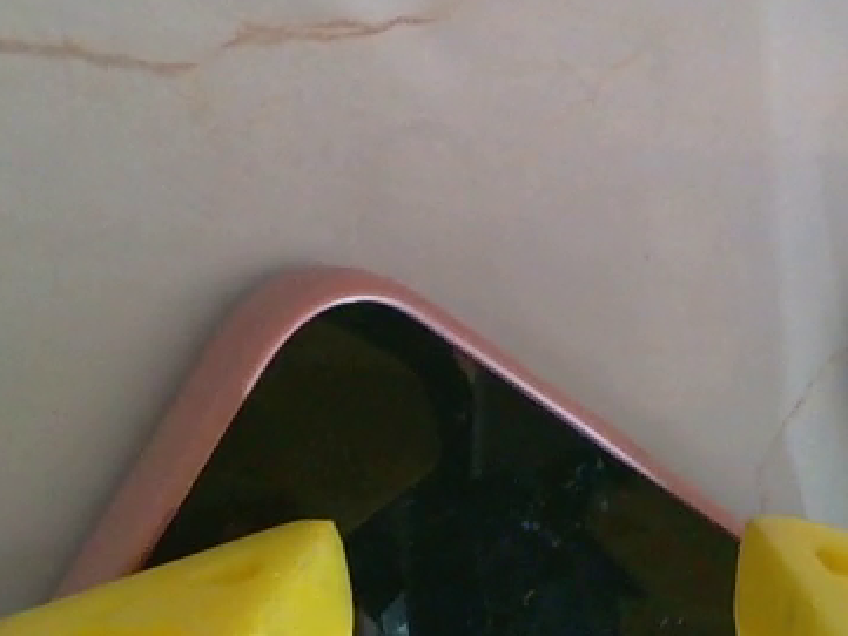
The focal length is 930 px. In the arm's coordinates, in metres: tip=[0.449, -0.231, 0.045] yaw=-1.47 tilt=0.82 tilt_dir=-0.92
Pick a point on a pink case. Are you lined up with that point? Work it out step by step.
Pink case: at (179, 437)
Spot straight below the gripper: (434, 517)
Error right in the image ≈ -0.028 m
Error up in the image ≈ 0.015 m
Image right, in the arm's axes = (cos(yaw), sin(yaw)) = (cos(-1.47), sin(-1.47)) = (0.101, -0.995)
Image up, in the arm's axes = (-sin(yaw), cos(yaw)) = (0.995, 0.101)
Move = error right * image right + error up * image up = -0.028 * (0.101, -0.995) + 0.015 * (0.995, 0.101) = (0.012, 0.029) m
Goal = tip + move = (0.449, -0.231) + (0.012, 0.029) = (0.461, -0.202) m
Length of the move = sqrt(0.012^2 + 0.029^2) = 0.031 m
Lined up (within 0.02 m)? 0.031 >= 0.02, so no
